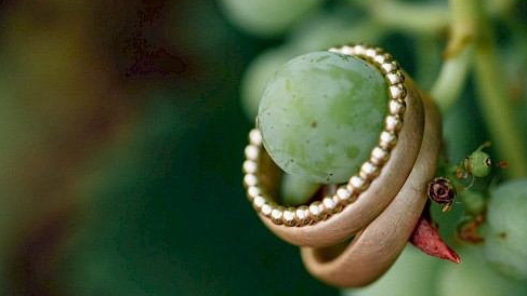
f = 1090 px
Measure the rose gold wedding band at column 386, row 224 for me, longest side. Reply in plain English.
Answer: Around 0.018 meters long.
Compute the depth of the rose gold wedding band at column 386, row 224 in camera coordinates. Reply in plain English.
Answer: Roughly 0.095 meters.
